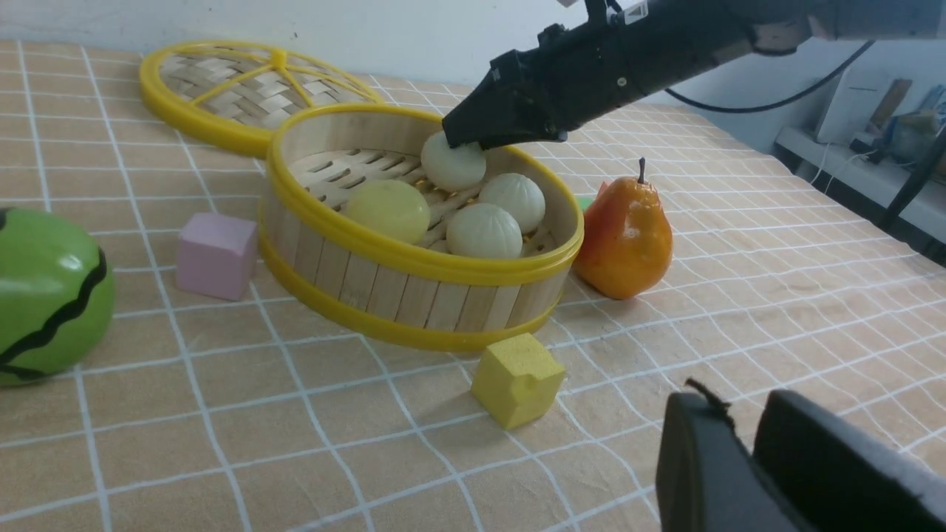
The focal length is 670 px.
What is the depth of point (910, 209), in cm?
113.8
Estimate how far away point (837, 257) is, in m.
0.75
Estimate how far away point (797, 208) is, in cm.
86.0
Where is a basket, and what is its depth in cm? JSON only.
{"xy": [425, 298], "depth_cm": 38.4}
